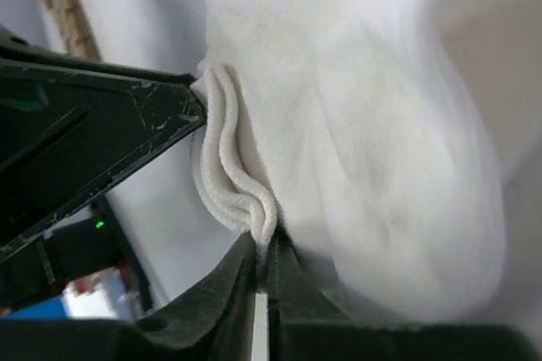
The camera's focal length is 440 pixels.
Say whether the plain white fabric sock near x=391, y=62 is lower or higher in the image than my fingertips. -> Higher.
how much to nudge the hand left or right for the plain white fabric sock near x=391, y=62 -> Right 2.6 centimeters.
